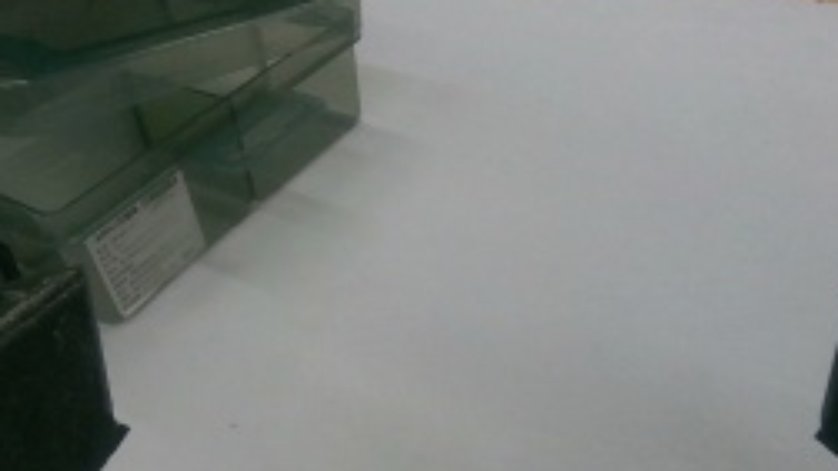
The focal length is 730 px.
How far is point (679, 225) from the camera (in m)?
0.224
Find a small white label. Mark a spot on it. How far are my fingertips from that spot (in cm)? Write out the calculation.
Where the fingertips would meet: at (470, 346), depth: about 11.2 cm
Small white label: at (145, 245), depth: about 20.4 cm
Forward = object depth - fingertip depth = 20.4 - 11.2 = 9.2 cm
Right of the fingertips: about -8.4 cm
Down from the fingertips: about -2.3 cm
Distance = sqrt(forward^2 + right^2 + down^2) = sqrt(9.2^2 + (-8.4)^2 + (-2.3)^2) = 12.7 cm
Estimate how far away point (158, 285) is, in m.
0.215
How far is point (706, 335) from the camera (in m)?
0.191
